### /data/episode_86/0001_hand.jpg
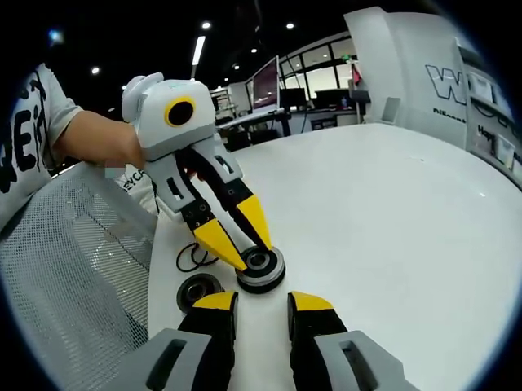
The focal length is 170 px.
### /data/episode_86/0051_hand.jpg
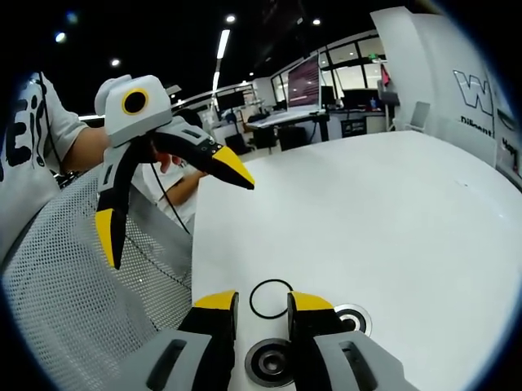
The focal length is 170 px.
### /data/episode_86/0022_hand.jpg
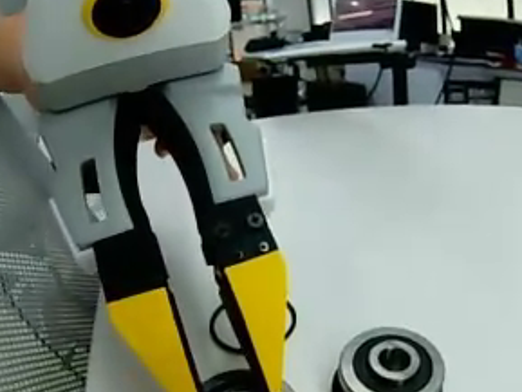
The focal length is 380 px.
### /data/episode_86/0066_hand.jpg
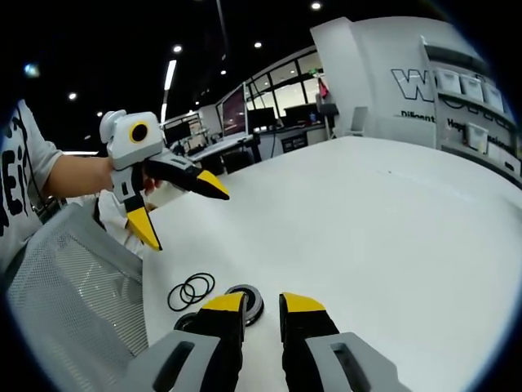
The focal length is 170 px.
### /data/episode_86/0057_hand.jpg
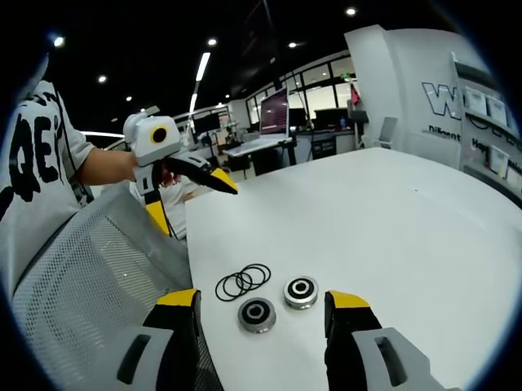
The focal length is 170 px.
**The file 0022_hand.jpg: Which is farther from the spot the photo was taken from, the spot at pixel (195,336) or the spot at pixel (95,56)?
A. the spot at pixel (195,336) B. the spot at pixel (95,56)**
A. the spot at pixel (195,336)

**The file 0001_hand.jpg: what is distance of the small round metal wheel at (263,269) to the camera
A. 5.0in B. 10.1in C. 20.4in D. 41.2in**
A. 5.0in

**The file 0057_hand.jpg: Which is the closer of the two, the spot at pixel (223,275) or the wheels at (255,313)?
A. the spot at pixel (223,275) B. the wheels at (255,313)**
B. the wheels at (255,313)

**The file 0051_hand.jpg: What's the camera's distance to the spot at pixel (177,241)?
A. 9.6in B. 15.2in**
A. 9.6in

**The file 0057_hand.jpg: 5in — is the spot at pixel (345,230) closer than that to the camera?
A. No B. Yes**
A. No

